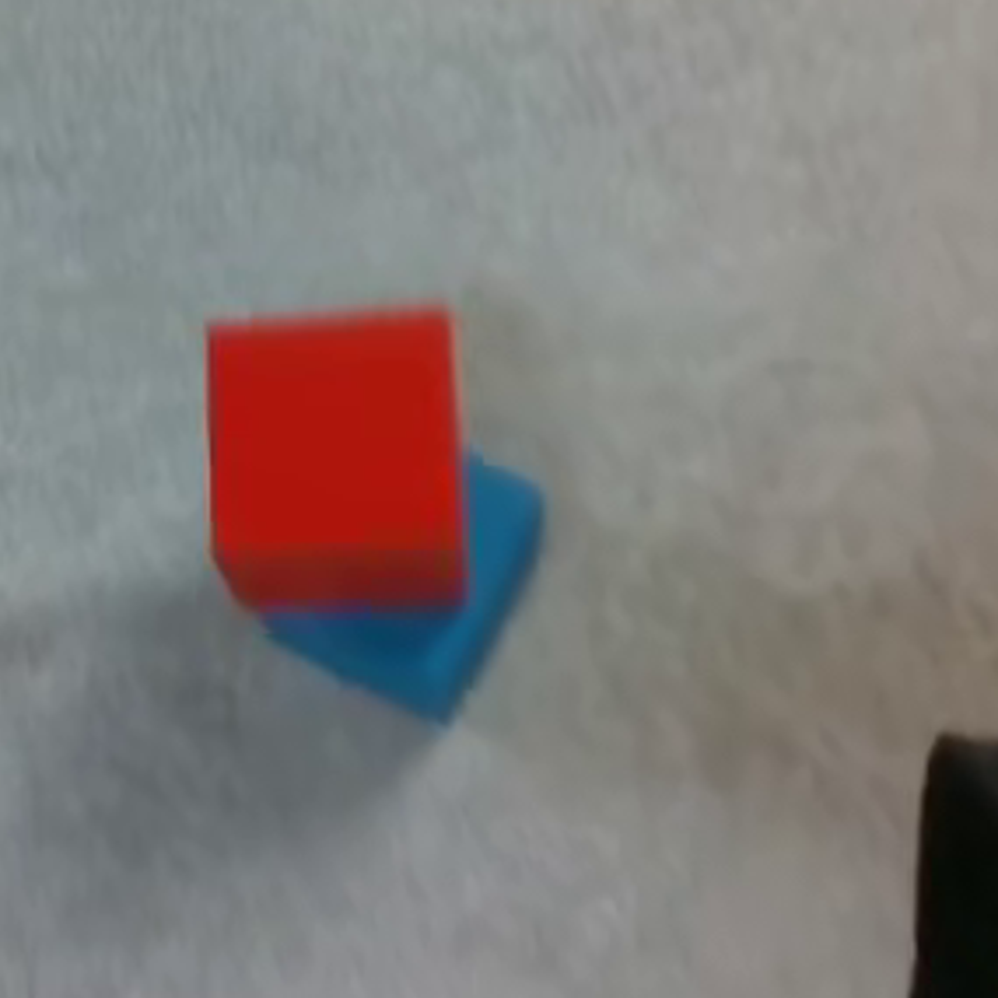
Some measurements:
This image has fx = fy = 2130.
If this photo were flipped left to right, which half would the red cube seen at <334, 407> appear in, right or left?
Right
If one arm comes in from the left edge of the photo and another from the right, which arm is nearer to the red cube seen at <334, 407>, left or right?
Left
